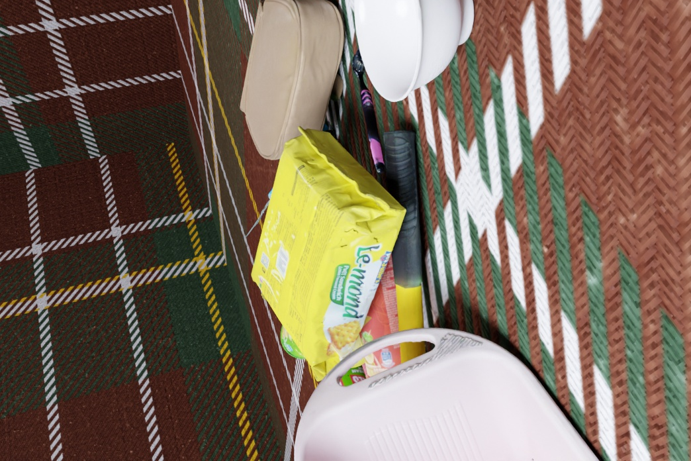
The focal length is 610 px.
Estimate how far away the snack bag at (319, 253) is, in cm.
64.8
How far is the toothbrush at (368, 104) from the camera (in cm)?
62.3
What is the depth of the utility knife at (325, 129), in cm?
81.9
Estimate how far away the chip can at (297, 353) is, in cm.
83.0
